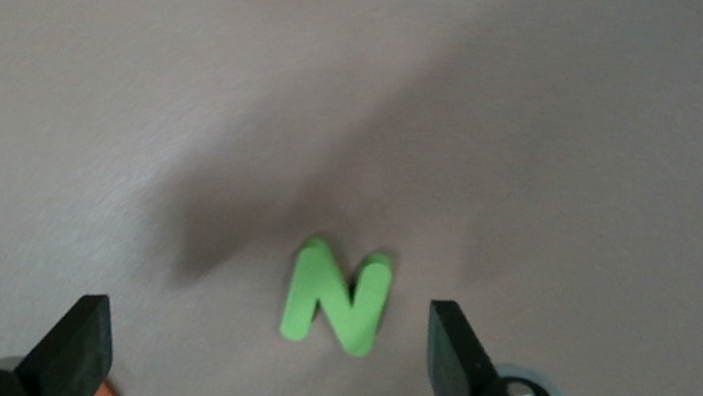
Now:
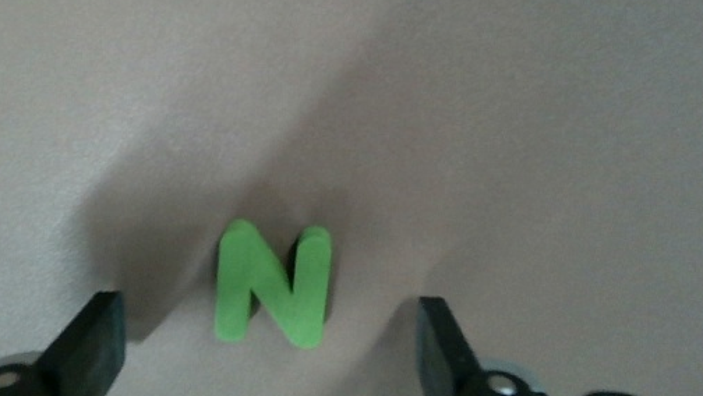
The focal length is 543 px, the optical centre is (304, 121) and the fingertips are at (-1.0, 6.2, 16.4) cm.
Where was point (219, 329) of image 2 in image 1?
[285, 328]
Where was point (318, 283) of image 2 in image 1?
[378, 296]
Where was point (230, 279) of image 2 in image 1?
[301, 288]
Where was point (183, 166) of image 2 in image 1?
[251, 174]
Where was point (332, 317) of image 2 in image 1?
[385, 328]
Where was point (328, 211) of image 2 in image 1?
[389, 227]
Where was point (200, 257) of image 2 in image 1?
[273, 262]
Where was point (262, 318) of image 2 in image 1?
[322, 324]
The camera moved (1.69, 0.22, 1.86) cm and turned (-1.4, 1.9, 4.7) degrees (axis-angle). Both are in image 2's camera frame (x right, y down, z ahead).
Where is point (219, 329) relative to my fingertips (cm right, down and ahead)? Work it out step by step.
In image 1: (285, 328)
Lens distortion: small
Corrected for the turn = (285, 328) rotated by (1.4, -1.9, -4.7) degrees = (284, 315)
Parallax in x = 284 − 219 = 65 px
Pixels from centre = 284 − 304 = -20 px
Depth = (focal length × move right − pixels from centre × move ahead) / parallax = (543 × 1.69 − (-20) × 1.86) / 65 = (917.67 − (-37.2)) / 65 = 954.87 / 65 = 14.7 cm
Right of the camera = (x − centre x) × depth / focal length = (219 − 304) × 14.7 / 543 = -2.3 cm
Down from the camera = (y − centre y) × depth / focal length = (329 − 121) × 14.7 / 543 = 5.6 cm
From the fingertips = (right, down, depth) − fingertips = (-2.3, 5.6, 14.7) − (-1.0, 6.2, 16.4) = (-1.3, -0.6, -1.7) cm
If I closed now, would that point be between the fingertips? yes
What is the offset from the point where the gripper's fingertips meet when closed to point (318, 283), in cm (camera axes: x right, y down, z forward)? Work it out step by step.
In image 1: (378, 296)
Lens distortion: small
Corrected for the turn = (378, 296) rotated by (1.4, -1.9, -4.7) degrees = (373, 275)
Parallax in x = 373 − 318 = 55 px
Pixels from centre = 373 − 304 = 69 px
Depth = (focal length × move right − pixels from centre × move ahead) / parallax = (543 × 1.69 − 69 × 1.86) / 55 = (917.67 − 128.34) / 55 = 789.33 / 55 = 14.4 cm
Right of the camera = (x − centre x) × depth / focal length = (318 − 304) × 14.4 / 543 = 0.4 cm
Down from the camera = (y − centre y) × depth / focal length = (283 − 121) × 14.4 / 543 = 4.3 cm
From the fingertips = (right, down, depth) − fingertips = (0.4, 4.3, 14.4) − (-1.0, 6.2, 16.4) = (1.4, -1.9, -2.0) cm
If I closed now, would that point be between the fingertips? no
